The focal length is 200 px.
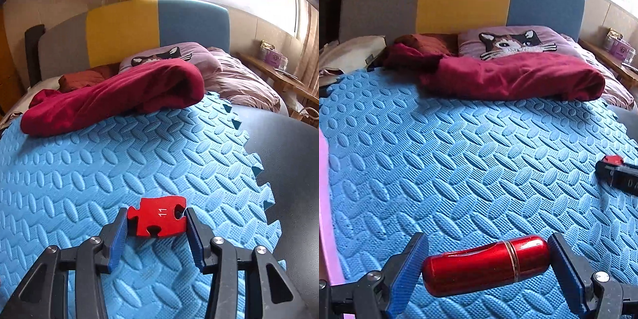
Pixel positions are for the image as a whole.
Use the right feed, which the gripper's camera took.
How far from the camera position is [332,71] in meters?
0.372

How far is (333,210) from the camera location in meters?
0.148

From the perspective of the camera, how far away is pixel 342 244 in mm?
130

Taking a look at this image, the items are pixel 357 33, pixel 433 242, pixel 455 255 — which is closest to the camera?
pixel 455 255

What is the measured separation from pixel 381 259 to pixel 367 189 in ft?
0.227

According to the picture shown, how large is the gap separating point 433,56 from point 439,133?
0.153 meters

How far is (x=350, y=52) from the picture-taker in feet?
1.453

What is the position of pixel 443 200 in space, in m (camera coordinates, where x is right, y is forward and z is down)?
(-0.031, 0.173, 0.036)

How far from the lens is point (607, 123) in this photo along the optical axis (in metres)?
0.323

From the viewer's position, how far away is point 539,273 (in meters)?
0.097

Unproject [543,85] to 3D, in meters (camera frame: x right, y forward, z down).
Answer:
(0.100, 0.293, -0.118)

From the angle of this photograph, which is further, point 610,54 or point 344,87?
point 610,54

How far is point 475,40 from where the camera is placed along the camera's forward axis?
0.645 meters

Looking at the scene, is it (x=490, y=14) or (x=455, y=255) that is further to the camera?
(x=490, y=14)

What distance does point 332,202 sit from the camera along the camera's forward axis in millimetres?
153

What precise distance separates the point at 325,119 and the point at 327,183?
0.129 meters

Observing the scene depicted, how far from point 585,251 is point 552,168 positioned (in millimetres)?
99
